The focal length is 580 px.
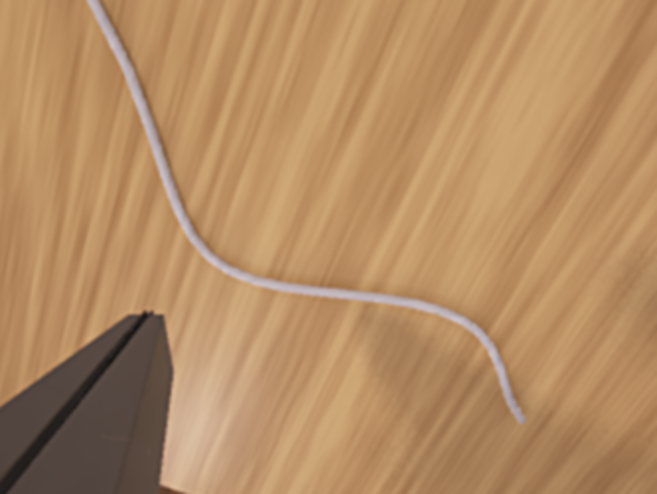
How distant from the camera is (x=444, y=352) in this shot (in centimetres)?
23.0

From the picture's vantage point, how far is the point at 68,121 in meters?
0.207

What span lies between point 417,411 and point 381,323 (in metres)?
0.047

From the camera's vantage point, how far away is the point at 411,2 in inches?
6.90

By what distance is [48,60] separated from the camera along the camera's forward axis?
0.651ft

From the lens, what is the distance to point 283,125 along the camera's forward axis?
0.198m

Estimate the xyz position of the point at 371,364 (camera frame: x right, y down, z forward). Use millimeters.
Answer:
(18, 48, 237)

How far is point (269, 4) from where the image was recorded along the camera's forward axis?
0.594 ft

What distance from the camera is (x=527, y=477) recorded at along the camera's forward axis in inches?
10.01

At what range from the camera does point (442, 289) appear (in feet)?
0.715

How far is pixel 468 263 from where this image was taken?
0.695 feet

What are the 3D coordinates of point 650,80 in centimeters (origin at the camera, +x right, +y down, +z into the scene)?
(10.3, -5.3, 17.6)

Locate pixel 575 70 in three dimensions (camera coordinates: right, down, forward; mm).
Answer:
(79, -56, 177)
